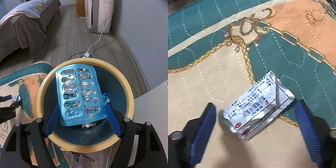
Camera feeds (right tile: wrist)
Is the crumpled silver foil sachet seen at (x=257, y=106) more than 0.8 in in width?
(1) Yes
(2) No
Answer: 1
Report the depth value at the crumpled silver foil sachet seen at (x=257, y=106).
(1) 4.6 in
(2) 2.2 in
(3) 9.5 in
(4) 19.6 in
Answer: 1
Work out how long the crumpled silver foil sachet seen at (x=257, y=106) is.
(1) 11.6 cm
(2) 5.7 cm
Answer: 2
